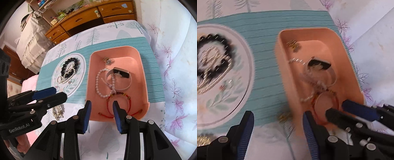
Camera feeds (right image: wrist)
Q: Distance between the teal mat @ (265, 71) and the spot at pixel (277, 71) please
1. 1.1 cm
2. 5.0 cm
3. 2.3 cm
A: 3. 2.3 cm
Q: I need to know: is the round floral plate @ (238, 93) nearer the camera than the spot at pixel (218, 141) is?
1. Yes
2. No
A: 2. No
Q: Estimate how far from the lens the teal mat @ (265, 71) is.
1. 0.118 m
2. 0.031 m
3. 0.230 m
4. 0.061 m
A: 3. 0.230 m
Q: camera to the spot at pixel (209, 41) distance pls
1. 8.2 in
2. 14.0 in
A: 1. 8.2 in
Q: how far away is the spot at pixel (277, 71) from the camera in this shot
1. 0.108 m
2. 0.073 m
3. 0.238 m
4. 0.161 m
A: 3. 0.238 m
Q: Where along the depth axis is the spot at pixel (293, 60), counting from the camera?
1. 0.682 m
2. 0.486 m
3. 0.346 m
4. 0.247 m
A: 4. 0.247 m
